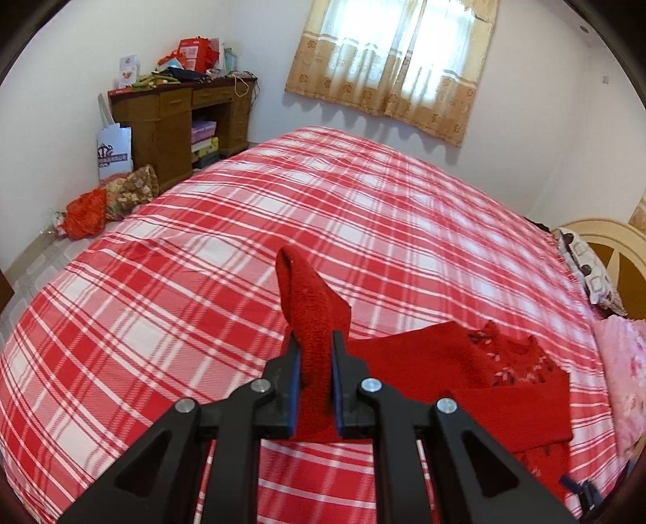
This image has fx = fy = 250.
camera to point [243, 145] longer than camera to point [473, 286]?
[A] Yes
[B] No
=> [A] Yes
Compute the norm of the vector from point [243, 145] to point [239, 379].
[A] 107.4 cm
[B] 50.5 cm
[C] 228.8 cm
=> [C] 228.8 cm
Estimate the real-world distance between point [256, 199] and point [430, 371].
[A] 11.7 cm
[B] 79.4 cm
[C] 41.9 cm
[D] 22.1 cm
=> [C] 41.9 cm
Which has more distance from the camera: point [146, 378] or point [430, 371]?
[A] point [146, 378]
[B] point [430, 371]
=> [B] point [430, 371]
